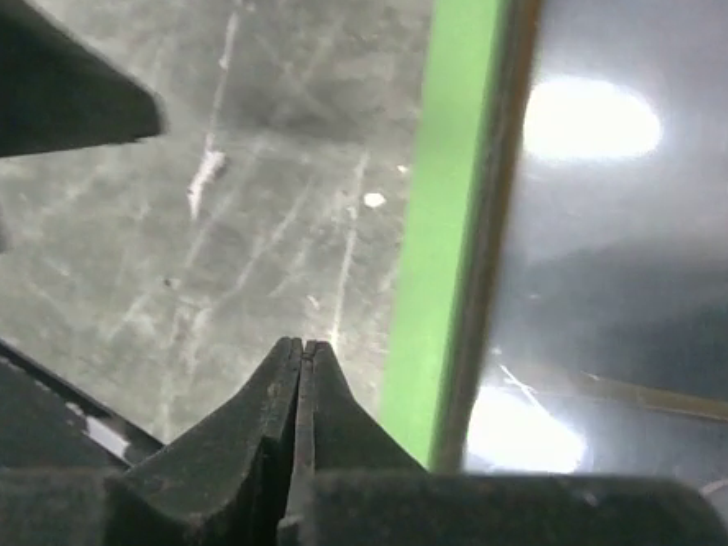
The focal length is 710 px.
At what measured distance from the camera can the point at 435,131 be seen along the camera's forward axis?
215mm

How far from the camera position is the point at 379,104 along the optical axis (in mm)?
255

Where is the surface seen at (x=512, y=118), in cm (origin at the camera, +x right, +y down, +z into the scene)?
(4.7, -4.9, 23.0)

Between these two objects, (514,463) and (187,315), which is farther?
(187,315)

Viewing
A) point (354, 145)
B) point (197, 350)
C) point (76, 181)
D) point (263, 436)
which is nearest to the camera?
point (263, 436)

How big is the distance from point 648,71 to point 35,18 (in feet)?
0.605

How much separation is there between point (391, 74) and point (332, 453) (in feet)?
0.625

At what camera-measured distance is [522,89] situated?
0.228m

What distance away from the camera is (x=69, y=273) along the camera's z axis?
350 mm

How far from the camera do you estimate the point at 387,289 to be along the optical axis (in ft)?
0.841

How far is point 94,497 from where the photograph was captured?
3.4 cm

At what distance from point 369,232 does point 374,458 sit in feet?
0.585

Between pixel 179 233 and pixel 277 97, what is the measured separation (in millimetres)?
77

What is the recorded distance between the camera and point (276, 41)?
0.278 metres

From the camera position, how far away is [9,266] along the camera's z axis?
0.377 meters

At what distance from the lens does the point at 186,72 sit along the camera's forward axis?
303 millimetres

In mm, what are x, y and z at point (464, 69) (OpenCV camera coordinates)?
(29, -60, 210)

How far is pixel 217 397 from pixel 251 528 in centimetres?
25.4

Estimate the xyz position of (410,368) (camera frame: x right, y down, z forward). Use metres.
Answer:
(0.014, 0.030, 0.225)

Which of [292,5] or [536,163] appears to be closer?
[536,163]

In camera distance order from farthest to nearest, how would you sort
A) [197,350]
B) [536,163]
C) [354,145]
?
[197,350], [354,145], [536,163]

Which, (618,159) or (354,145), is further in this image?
(354,145)

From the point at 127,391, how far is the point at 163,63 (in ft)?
0.500
